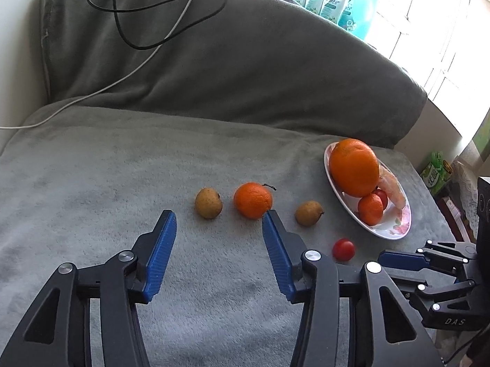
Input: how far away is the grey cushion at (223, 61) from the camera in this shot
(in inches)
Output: 11.0
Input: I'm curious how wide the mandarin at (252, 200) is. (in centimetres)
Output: 3.7
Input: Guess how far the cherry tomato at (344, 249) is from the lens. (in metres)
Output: 0.179
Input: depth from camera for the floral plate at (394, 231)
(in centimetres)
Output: 20.0
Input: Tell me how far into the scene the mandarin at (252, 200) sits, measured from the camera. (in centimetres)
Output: 18.6
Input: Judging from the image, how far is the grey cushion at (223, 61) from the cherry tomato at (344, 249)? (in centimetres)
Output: 28.1
